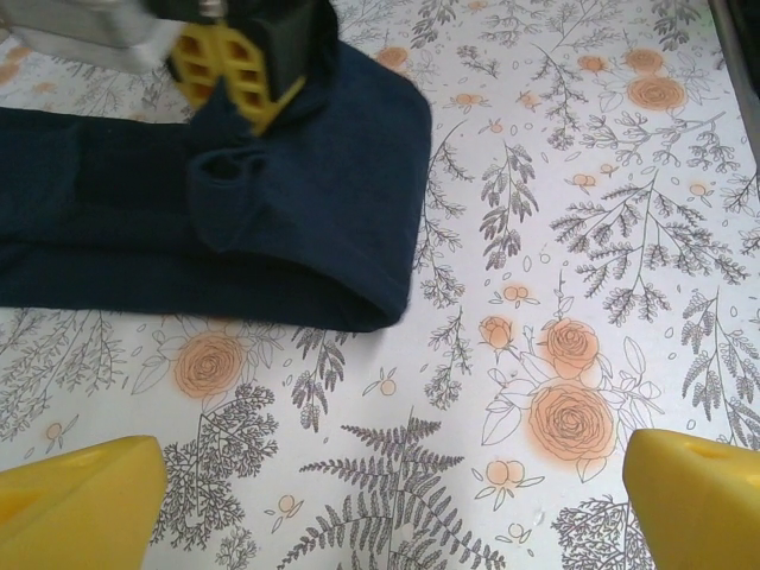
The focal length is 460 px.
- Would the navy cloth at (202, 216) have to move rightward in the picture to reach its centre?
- Yes.
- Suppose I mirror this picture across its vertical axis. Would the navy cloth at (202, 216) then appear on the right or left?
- Right.
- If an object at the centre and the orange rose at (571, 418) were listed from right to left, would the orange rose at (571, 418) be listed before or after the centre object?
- Before.
